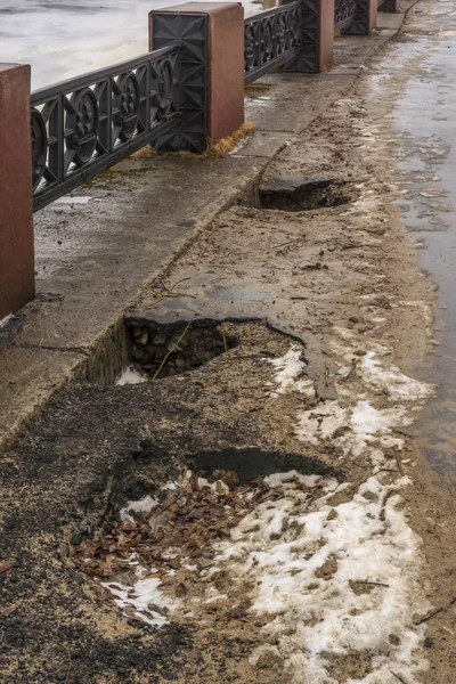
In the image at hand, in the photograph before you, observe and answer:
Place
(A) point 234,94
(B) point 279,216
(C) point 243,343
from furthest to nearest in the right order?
1. (A) point 234,94
2. (B) point 279,216
3. (C) point 243,343

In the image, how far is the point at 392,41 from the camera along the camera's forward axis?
18.1m

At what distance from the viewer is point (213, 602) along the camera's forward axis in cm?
311

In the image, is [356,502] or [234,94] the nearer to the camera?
[356,502]

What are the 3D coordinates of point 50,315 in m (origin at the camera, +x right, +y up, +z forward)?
(-0.87, 0.13, 4.92)

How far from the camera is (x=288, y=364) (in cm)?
456

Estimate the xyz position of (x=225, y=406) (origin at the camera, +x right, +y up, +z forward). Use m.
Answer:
(-0.01, -0.27, 4.17)

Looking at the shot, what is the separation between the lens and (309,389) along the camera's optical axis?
432 cm

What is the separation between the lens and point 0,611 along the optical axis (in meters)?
2.94

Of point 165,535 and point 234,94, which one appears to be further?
point 234,94

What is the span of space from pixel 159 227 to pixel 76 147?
30.3 inches

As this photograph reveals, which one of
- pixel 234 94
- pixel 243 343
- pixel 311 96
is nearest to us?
pixel 243 343

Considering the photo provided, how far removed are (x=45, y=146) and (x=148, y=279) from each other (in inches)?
35.4

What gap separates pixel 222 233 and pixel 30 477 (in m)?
3.20

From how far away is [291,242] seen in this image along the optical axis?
638cm

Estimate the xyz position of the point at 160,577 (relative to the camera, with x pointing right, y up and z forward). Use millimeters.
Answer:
(-223, -775, 3303)

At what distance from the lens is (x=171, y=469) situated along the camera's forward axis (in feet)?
12.6

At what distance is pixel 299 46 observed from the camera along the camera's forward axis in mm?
13234

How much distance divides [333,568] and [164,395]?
53.8 inches

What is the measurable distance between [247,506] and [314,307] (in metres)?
1.77

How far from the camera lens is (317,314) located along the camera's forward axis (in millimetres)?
5141

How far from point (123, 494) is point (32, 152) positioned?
2304 mm

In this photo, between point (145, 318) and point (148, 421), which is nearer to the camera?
point (148, 421)
